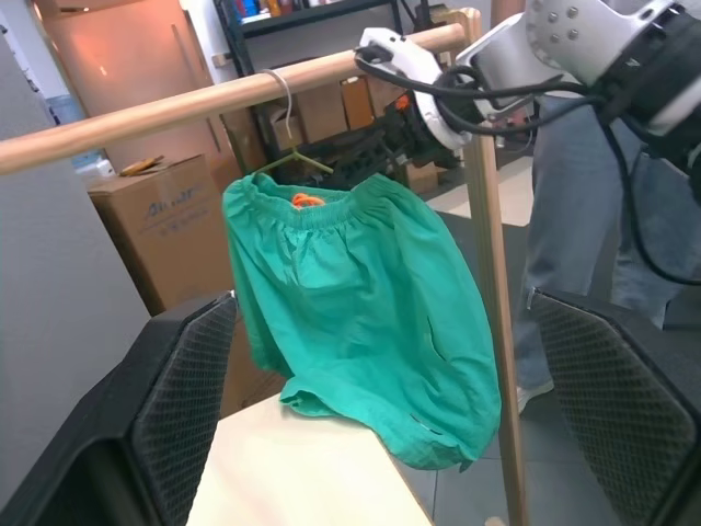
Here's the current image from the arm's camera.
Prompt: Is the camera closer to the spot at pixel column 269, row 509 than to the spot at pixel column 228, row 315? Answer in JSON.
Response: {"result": false}

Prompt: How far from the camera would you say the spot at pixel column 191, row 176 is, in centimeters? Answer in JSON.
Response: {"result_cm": 109.5}

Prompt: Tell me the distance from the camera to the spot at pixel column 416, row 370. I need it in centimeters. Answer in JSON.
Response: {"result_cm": 43.0}

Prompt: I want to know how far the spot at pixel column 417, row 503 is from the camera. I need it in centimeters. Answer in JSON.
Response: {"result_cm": 33.1}

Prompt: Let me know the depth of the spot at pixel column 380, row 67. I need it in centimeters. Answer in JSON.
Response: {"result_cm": 32.9}

